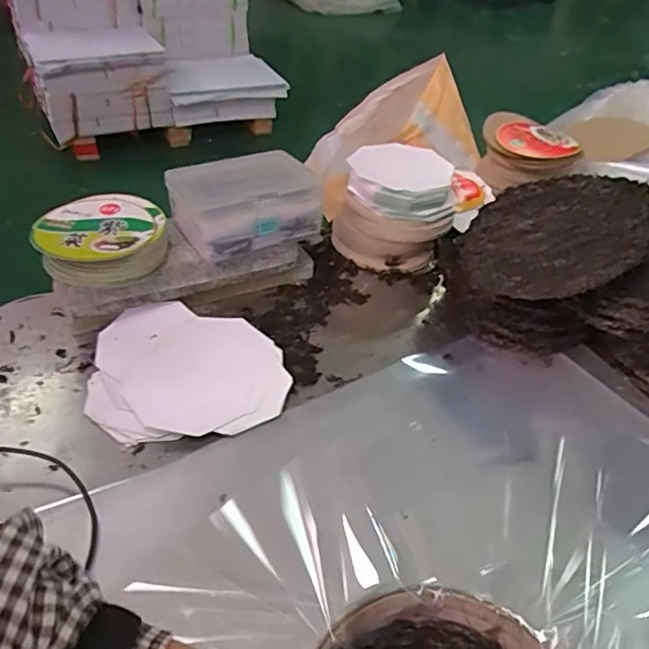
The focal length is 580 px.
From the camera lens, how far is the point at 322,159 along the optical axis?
138.9cm

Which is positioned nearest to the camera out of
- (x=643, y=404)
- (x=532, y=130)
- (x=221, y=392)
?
(x=221, y=392)

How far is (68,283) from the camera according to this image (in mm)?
652

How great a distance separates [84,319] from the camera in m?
0.693

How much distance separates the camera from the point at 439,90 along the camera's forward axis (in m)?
1.229

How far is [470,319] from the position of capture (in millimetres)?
762

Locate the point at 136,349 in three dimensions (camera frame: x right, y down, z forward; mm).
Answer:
(-224, 29, 685)

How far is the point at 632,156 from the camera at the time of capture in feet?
3.436

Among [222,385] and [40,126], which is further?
[40,126]

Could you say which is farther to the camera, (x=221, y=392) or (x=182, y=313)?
(x=182, y=313)

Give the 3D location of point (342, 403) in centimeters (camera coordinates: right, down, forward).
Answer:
(2.1, 9.0, 66.1)

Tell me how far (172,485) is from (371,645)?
9.57 inches

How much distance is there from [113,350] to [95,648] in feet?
1.368

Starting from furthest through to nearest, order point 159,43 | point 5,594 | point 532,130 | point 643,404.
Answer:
point 159,43 → point 532,130 → point 643,404 → point 5,594

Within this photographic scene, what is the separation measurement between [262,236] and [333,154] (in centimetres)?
73.9

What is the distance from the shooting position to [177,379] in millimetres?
649

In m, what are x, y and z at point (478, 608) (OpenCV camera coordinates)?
(0.114, 0.209, 0.424)

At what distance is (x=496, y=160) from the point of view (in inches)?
39.29

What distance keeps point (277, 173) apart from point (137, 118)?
1730 millimetres

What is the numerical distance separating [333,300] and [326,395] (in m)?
0.182

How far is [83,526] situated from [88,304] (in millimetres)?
258

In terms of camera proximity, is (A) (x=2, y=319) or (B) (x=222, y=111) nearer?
(A) (x=2, y=319)

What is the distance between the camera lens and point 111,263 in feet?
2.107
